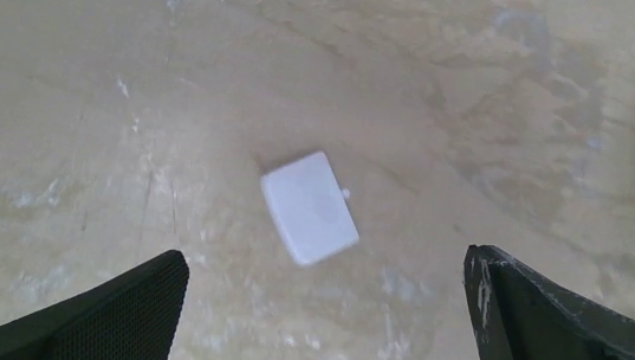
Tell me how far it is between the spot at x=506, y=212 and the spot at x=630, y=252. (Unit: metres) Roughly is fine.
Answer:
About 0.08m
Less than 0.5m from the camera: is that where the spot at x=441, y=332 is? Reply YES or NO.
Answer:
YES
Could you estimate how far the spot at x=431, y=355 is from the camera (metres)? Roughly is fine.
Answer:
About 0.26m
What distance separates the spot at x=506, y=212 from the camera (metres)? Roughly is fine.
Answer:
About 0.26m
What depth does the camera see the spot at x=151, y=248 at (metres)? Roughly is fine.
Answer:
About 0.25m
